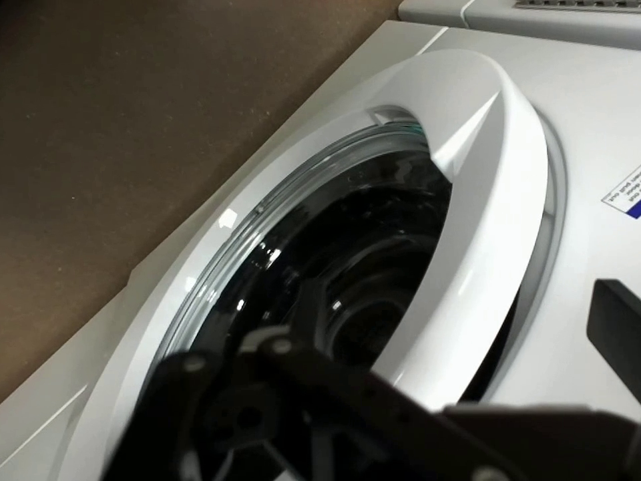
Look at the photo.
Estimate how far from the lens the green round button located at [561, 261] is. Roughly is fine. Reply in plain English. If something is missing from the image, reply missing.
missing
Taking depth into account, what's the distance between the spot at pixel [11, 248] and the spot at pixel [351, 33]? Roughly is fine. Reply in plain English.
The distance of the spot at pixel [11, 248] from the spot at pixel [351, 33] is about 680 millimetres.
Which is nearer in depth, the door located at [481, 267] or the spot at pixel [525, 86]? Reply in plain English. If something is missing from the image, reply missing.
Of the door located at [481, 267] and the spot at pixel [525, 86], nearest the camera position is the door located at [481, 267].
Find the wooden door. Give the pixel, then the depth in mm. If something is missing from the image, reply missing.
missing
